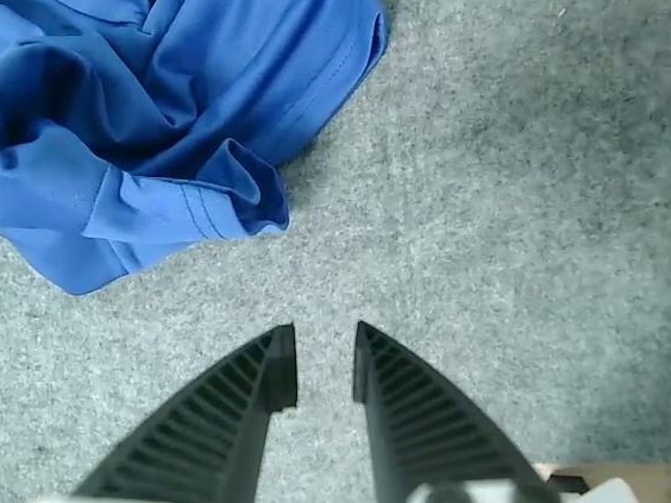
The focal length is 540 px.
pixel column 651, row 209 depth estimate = 22.7 cm
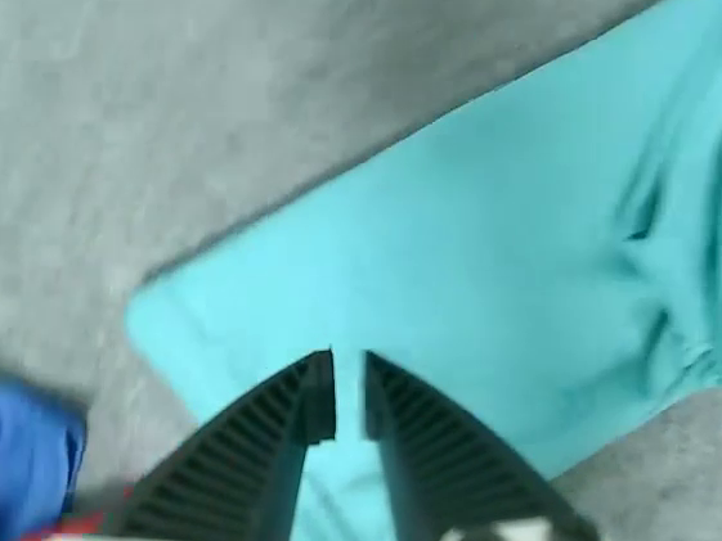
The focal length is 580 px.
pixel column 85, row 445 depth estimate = 24.3 cm
